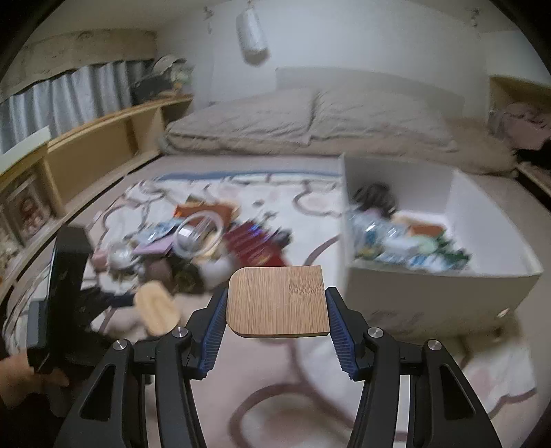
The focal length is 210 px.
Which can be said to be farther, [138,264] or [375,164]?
[375,164]

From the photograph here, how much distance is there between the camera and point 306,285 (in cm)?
11.7

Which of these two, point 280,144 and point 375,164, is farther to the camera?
point 280,144

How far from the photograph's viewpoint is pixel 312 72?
894 mm

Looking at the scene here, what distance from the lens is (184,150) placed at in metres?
0.891

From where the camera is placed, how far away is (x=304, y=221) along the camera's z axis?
15.69 inches

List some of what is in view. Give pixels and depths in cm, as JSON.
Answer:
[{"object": "open white shoe box", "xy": [437, 283], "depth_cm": 13.3}]

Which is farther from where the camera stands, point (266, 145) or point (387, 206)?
point (266, 145)

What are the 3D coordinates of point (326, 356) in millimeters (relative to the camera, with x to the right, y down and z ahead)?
(51, 124, 193)

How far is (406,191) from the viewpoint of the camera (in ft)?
1.234

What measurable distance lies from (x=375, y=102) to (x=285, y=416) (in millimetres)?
1062

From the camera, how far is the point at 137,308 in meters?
0.197

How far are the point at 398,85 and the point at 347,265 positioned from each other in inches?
48.97

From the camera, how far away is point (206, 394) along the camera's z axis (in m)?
0.161

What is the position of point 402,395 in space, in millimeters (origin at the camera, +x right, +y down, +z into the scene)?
(124, 156, 139)

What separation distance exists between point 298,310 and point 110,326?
0.294 m

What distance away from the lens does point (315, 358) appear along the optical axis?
0.193 m

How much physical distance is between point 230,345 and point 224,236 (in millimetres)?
135
